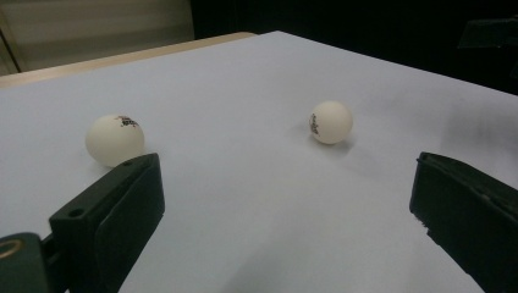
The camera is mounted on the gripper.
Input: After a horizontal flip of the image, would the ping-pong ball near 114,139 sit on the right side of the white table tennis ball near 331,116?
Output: yes
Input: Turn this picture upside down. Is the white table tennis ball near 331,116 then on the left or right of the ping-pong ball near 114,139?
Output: left
